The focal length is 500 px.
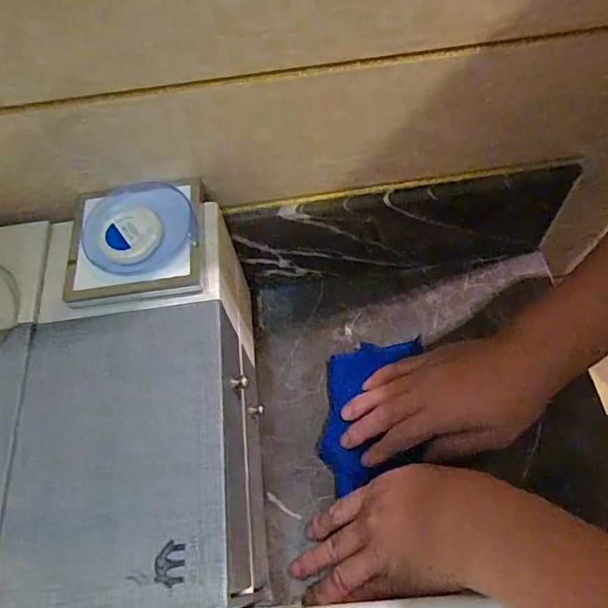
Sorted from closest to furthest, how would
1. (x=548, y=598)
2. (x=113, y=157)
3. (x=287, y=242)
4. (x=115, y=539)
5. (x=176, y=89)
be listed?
(x=548, y=598) → (x=115, y=539) → (x=176, y=89) → (x=113, y=157) → (x=287, y=242)

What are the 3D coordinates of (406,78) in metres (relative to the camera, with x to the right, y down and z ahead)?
(0.062, -0.136, 0.300)

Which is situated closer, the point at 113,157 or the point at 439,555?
the point at 439,555

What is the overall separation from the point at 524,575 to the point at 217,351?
0.20 meters

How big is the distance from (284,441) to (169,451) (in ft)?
0.47

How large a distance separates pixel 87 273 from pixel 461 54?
264mm

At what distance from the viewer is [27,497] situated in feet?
0.88

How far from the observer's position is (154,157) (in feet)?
1.10

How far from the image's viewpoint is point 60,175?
0.34 metres

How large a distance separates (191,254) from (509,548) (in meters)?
0.24

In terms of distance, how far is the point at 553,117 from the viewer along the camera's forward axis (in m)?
0.34

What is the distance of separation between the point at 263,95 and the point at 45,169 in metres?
0.16

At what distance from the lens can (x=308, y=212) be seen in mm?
384

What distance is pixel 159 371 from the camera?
295mm

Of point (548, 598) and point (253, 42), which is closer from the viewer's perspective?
point (548, 598)

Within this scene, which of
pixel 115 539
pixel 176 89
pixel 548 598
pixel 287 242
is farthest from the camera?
pixel 287 242

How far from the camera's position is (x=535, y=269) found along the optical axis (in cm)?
45.0

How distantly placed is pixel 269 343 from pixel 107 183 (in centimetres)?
18.5

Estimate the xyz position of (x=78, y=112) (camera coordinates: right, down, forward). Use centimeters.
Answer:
(-13.5, -11.5, 29.9)

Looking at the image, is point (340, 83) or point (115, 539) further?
point (340, 83)

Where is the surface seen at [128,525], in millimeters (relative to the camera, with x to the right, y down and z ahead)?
(-91, 115, 259)

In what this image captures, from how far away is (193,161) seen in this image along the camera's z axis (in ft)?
1.12

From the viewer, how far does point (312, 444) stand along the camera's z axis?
0.40 metres
